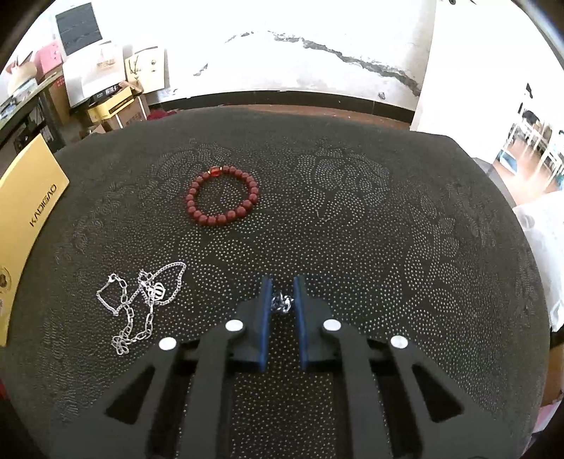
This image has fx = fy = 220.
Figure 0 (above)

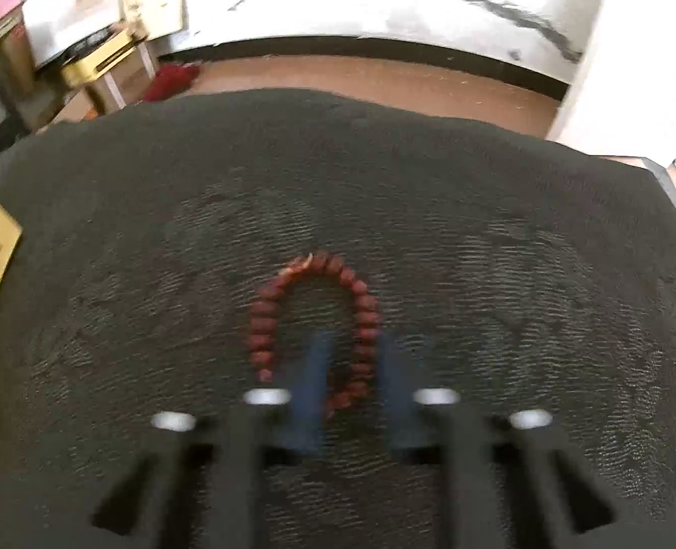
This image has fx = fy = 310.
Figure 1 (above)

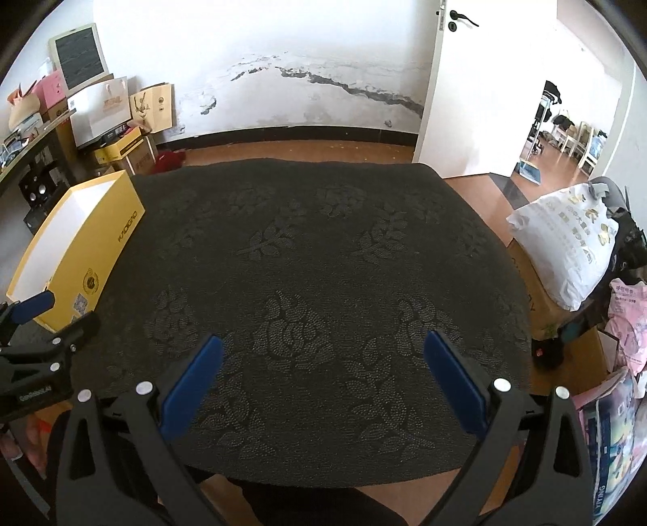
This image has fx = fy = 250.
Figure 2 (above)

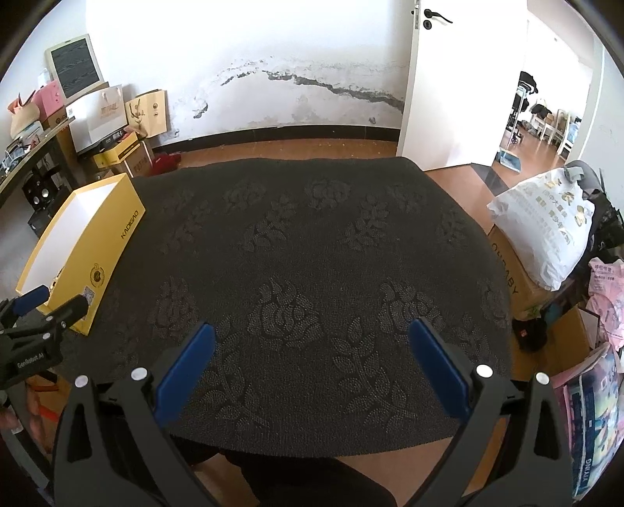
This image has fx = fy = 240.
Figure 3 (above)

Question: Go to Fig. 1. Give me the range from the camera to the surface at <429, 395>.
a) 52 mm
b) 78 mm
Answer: b

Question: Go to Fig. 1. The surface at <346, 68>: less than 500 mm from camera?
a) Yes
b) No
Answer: b

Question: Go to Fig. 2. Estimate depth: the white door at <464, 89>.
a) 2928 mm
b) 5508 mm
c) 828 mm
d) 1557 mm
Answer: c

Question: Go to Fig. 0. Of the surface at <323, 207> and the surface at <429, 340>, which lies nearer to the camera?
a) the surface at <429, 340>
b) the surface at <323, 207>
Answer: a

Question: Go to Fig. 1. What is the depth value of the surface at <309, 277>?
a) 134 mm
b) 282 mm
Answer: a

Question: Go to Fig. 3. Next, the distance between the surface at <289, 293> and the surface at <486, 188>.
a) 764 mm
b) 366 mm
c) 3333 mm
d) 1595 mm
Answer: d

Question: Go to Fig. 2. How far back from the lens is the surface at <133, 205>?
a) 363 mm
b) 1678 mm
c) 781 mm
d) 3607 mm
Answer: a

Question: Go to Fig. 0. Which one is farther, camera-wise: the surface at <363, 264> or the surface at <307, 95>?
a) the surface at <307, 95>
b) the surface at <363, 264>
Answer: a

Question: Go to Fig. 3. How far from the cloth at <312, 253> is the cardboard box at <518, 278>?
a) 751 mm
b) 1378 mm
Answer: a

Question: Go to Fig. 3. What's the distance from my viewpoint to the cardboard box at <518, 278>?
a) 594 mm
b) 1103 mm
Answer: a

